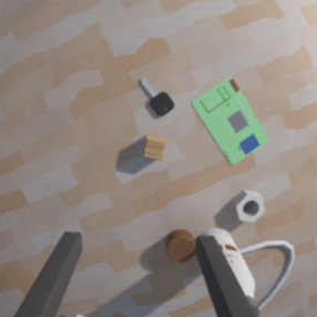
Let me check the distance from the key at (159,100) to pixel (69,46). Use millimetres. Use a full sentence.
Taking depth into account, the key at (159,100) and pixel (69,46) are 115mm apart.

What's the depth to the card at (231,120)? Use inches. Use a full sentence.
The depth of the card at (231,120) is 12.3in.

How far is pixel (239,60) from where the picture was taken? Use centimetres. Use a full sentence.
The range from the camera to pixel (239,60) is 30.1cm.

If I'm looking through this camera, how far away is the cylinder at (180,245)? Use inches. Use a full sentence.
The distance from the camera to the cylinder at (180,245) is 12.6in.

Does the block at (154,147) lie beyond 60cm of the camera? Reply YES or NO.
NO.

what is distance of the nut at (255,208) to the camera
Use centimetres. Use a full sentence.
The z-distance from the camera to the nut at (255,208) is 32.9cm.

